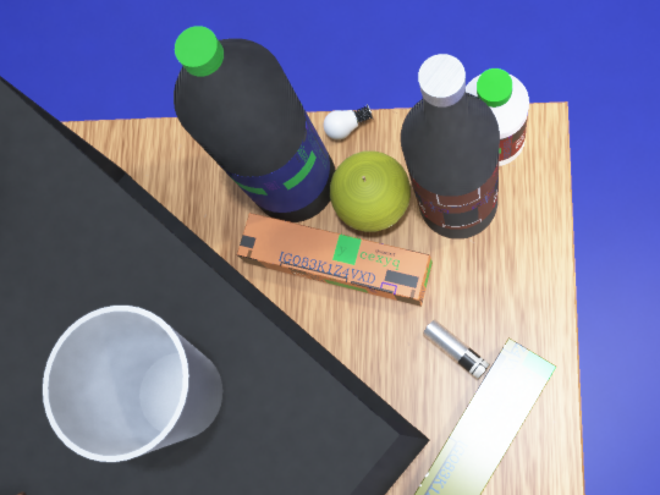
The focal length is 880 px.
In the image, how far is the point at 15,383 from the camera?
59.0 centimetres

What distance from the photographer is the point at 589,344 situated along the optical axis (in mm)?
1426

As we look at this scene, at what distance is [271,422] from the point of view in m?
0.555

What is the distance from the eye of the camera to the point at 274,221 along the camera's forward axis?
84.1 centimetres

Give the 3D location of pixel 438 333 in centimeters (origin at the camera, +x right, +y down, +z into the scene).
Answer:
(9.9, 7.8, 81.1)

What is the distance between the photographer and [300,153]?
0.735 meters

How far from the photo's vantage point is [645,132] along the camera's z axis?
148.5cm

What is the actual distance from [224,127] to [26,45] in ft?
4.118

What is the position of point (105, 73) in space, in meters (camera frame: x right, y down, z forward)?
(-0.433, -0.335, 1.692)

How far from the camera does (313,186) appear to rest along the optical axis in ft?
2.658

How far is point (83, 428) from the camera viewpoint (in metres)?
0.491

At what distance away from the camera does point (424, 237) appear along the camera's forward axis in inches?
33.54

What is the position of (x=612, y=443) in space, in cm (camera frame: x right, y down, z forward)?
(44.1, 30.4, 138.8)

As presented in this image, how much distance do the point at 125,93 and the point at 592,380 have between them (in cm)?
98.9
